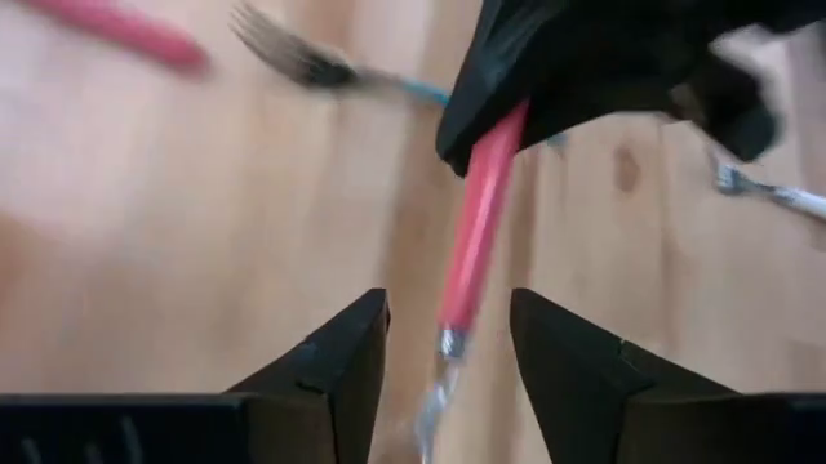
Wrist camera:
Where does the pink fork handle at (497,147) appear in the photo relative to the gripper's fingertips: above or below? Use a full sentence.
In the photo, the pink fork handle at (497,147) is above the gripper's fingertips.
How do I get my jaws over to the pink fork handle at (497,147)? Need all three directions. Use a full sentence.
Relative to the gripper's fingertips, the pink fork handle at (497,147) is positioned 1.7 centimetres to the right, 3.5 centimetres up and 4.7 centimetres forward.
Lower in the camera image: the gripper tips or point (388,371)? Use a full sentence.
In the camera image, point (388,371) appears lower than the gripper tips.
